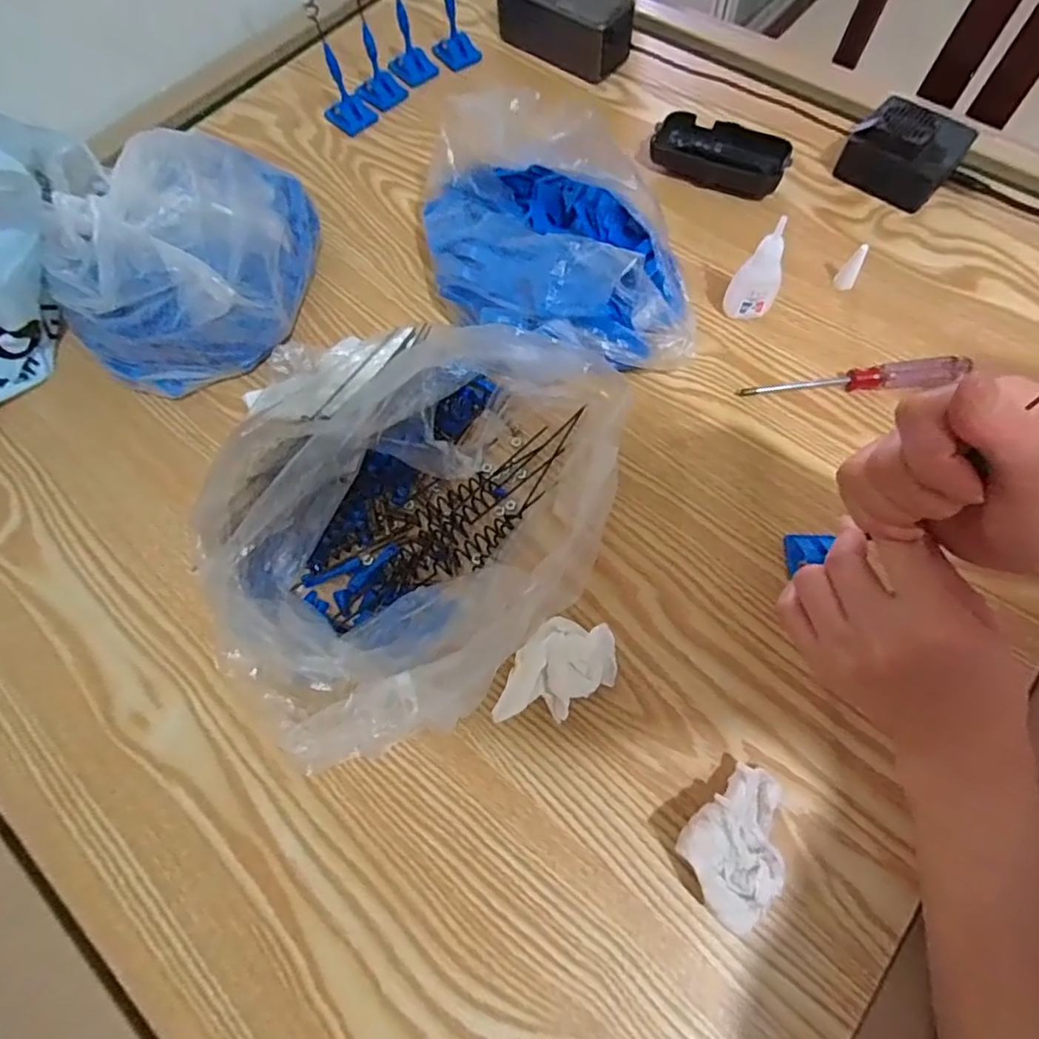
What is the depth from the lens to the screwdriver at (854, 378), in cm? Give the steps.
Edges: (738, 395), (972, 369)
Real size parallel to the image plane ≈ 16.4 cm
Size in pixels = √((972 - 738)² + (395 - 369)²) = 235 px
Focal length ≈ 590 px
Distance from the camera = focal length · real size / size in pixels = 590 · 16.4 / 235 = 41.2 cm
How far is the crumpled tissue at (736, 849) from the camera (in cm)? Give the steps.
Edges: (740, 763), (740, 936)
Real size parallel to the image plane ≈ 8.7 cm
Size in pixels = 936 - 763 = 173 px
Distance from the camera = focal length · real size / size in pixels = 590 · 8.7 / 173 = 29.7 cm
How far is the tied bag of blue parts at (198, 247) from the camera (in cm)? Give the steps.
Edges: (43, 263), (315, 263)
Real size parallel to the image plane ≈ 19.5 cm
Size in pixels = 315 - 43 = 272 px
Distance from the camera = focal length · real size / size in pixels = 590 · 19.5 / 272 = 42.3 cm
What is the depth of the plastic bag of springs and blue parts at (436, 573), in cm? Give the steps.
Edges: (405, 328), (405, 739)
Real size parallel to the image plane ≈ 24.4 cm
Size in pixels = 739 - 328 = 411 px
Distance from the camera = focal length · real size / size in pixels = 590 · 24.4 / 411 = 35.0 cm
